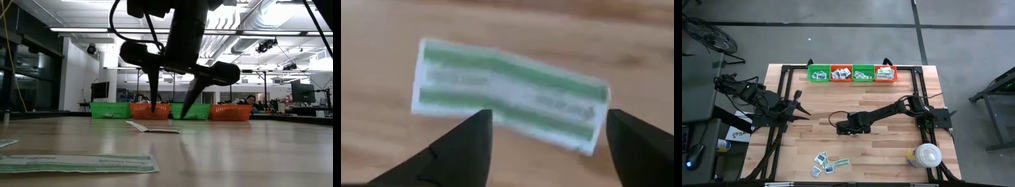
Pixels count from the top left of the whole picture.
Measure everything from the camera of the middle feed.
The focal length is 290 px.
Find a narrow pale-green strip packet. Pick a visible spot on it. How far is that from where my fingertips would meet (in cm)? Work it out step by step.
Where the fingertips would meet: pixel (554, 119), depth ≈ 10.9 cm
Narrow pale-green strip packet: pixel (507, 92), depth ≈ 14.1 cm
Ahead = object depth - fingertip depth = 14.1 - 10.9 = 3.2 cm
Right of the fingertips ≈ -2.0 cm
Down from the fingertips ≈ -0.8 cm
Total distance = √(ahead² + right² + down²) = √(3.2² + (-2.0)² + (-0.8)²) = 3.9 cm
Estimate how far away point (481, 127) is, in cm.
8.8
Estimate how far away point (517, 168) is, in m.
0.15
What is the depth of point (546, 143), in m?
0.14
